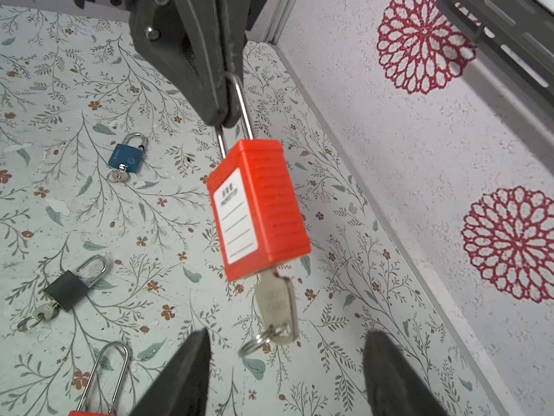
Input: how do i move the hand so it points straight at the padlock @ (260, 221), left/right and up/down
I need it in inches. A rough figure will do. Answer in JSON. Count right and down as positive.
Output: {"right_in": 0, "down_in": -1}
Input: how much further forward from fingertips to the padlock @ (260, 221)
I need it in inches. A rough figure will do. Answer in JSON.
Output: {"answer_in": 1}
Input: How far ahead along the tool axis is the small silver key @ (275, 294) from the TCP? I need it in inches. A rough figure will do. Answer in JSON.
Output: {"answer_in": 1}
